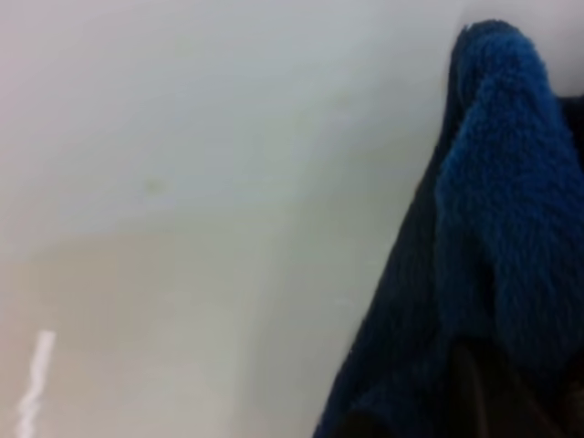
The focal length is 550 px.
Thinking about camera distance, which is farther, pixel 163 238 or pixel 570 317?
pixel 163 238

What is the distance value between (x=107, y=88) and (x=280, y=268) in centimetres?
6.4

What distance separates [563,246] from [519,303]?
14mm

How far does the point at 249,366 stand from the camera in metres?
0.139

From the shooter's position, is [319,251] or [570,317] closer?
[570,317]

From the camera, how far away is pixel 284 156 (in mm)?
136

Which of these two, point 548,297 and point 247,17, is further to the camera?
point 247,17

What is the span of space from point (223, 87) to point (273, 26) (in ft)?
0.063

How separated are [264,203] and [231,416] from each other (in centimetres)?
5.4

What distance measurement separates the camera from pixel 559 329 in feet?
0.337

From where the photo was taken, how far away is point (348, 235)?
0.134m

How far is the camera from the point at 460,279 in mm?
114

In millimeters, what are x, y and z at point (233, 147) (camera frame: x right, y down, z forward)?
(-13, -19, 138)

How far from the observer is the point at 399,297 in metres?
0.126

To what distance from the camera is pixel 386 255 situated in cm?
13.5

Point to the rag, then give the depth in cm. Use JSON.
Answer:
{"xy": [497, 237], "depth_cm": 11.1}

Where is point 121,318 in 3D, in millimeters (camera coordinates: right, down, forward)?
(-43, 25, 145)

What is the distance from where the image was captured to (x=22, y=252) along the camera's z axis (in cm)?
14.9
